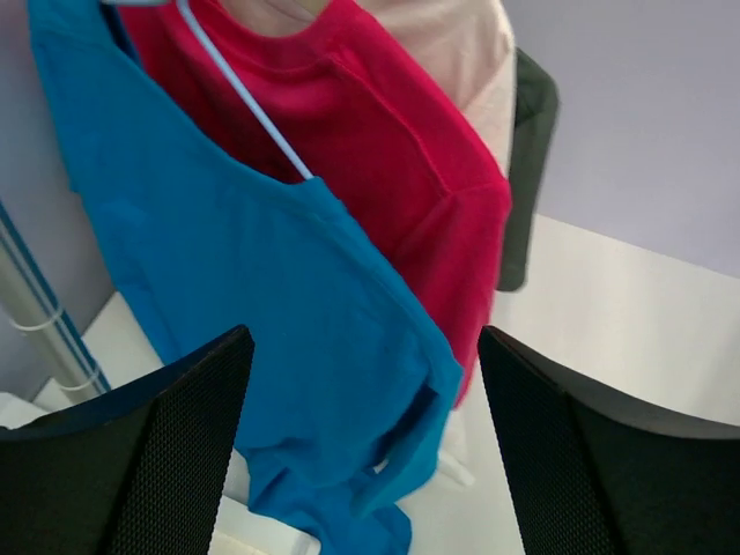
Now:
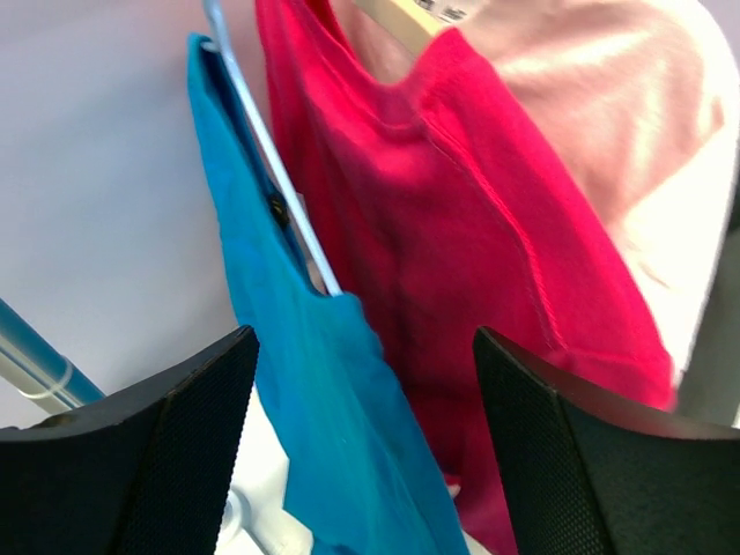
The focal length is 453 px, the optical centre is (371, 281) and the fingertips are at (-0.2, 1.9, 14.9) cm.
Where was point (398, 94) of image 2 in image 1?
[295, 42]
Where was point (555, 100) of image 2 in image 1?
[409, 43]
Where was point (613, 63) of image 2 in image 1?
[445, 16]
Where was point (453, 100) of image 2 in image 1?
[353, 43]
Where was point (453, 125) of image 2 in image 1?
[355, 61]
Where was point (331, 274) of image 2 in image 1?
[302, 163]
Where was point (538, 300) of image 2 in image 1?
[429, 169]
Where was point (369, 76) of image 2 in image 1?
[253, 31]
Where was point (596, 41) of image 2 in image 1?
[432, 2]
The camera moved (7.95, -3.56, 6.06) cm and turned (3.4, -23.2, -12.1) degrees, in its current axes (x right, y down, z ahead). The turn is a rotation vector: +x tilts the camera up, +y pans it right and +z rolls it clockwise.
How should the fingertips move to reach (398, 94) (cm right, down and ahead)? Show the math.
Match in image 1: (295, 42)
Lens distortion: small
With the camera's turn undone = (295, 42) rotated by (-3.4, 23.2, 12.1) degrees = (530, 76)
Parallax in x = 530 - 398 = 132 px
Pixels from centre = 530 - 371 = 159 px
Depth = (focal length · move right - pixels from centre · move ahead) / parallax = (453 · 7.95 - 159 · 6.06) / 132 = (3601.35 - 963.54) / 132 = 2637.81 / 132 = 20.0 cm
Right of the camera = (x - centre x) · depth / focal length = (398 - 371) · 20.0 / 453 = 1.2 cm
Down from the camera = (y - centre y) · depth / focal length = (94 - 281) · 20.0 / 453 = -8.3 cm
From the fingertips = (right, down, depth) - fingertips = (1.2, -8.3, 20.0) - (-0.2, 1.9, 14.9) = (1.4, -10.2, 5.1) cm
Between the fingers? no
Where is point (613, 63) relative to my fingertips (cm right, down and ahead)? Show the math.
Match in image 1: (445, 16)
Lens distortion: small
With the camera's turn undone = (445, 16) rotated by (-3.4, 23.2, 12.1) degrees = (717, 49)
Parallax in x = 717 - 613 = 104 px
Pixels from centre = 717 - 371 = 346 px
Depth = (focal length · move right - pixels from centre · move ahead) / parallax = (453 · 7.95 - 346 · 6.06) / 104 = (3601.35 - 2096.76) / 104 = 1504.59 / 104 = 14.5 cm
Right of the camera ≈ 7.9 cm
Down from the camera ≈ -7.1 cm
From the fingertips = (right, down, depth) - fingertips = (7.9, -7.1, 14.5) - (-0.2, 1.9, 14.9) = (8.1, -9.0, -0.4) cm
Between the fingers? no
